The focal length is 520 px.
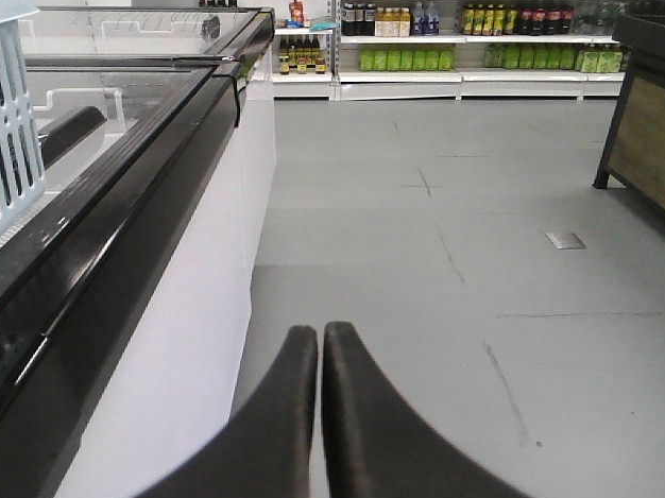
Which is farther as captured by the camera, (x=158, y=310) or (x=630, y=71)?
(x=630, y=71)

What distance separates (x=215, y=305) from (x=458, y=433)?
0.764 metres

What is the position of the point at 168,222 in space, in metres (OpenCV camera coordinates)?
(-0.146, -0.024, 0.463)

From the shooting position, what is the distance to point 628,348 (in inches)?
60.12

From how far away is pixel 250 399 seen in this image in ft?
0.279

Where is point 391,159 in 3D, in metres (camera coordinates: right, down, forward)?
(0.318, -0.482, 2.813)

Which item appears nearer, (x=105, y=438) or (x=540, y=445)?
(x=105, y=438)

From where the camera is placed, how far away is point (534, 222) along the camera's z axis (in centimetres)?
218.8

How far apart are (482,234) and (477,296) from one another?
0.443m

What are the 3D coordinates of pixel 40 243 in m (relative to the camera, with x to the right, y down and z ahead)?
(-0.188, -0.004, 0.336)

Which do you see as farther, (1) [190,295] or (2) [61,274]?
(1) [190,295]

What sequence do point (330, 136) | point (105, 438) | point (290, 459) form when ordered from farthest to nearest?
point (330, 136) → point (105, 438) → point (290, 459)

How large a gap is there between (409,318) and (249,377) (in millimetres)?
529

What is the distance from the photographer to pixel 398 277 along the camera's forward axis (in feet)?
5.980

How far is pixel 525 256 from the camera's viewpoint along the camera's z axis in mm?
1954

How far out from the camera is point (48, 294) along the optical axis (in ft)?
0.954

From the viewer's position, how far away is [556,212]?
89.34 inches

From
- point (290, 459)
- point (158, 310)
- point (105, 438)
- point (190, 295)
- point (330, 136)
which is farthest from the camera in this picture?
point (330, 136)

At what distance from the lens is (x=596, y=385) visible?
4.594 ft

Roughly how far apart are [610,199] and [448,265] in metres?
1.012

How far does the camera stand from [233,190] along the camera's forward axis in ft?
3.003

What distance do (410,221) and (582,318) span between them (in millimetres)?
771

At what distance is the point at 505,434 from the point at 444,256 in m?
0.798
